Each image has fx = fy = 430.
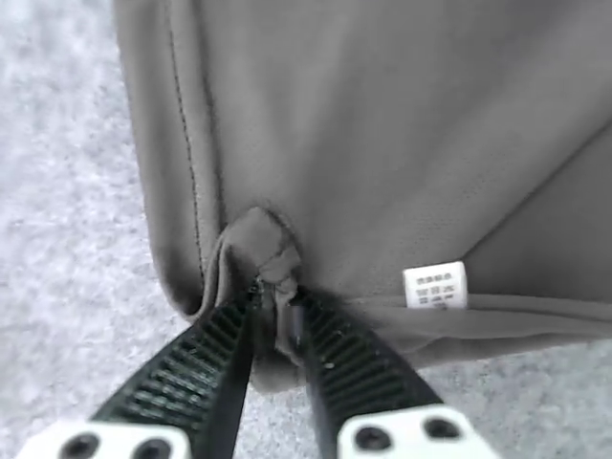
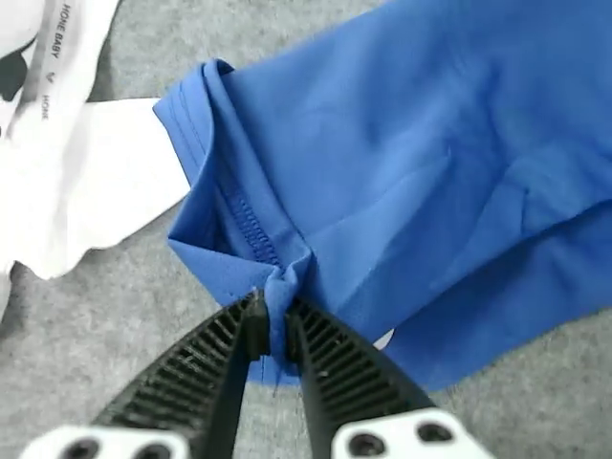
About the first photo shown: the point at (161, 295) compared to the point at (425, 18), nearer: point at (425, 18)
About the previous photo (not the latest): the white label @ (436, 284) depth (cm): 11.9
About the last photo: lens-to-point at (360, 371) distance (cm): 9.1
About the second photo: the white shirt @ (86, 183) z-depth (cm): 20.2
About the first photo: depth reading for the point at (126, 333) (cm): 13.0
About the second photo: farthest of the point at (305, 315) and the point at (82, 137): point at (82, 137)
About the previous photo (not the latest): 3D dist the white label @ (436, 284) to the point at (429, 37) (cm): 6.2
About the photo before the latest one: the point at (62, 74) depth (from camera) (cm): 10.8
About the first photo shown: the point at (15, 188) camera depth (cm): 11.6
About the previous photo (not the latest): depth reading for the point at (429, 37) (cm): 10.1
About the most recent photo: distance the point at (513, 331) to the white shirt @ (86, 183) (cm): 19.5
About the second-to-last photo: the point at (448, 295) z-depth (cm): 11.9
